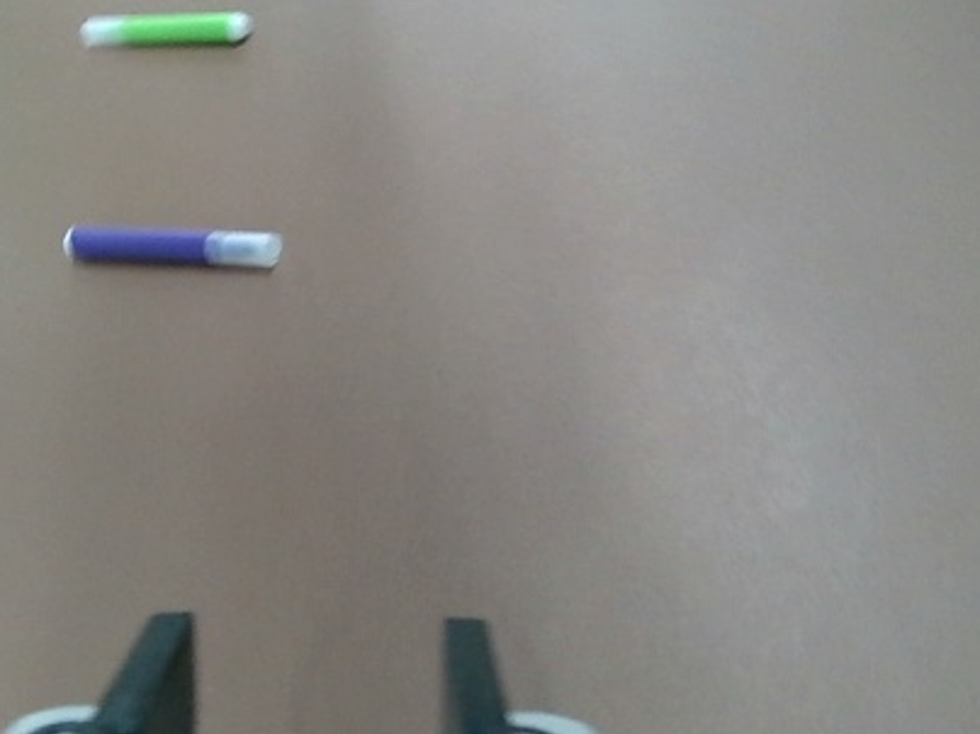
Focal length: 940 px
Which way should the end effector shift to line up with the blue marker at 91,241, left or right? left
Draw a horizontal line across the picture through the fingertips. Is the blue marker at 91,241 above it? yes
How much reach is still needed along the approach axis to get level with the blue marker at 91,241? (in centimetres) 34.9 centimetres
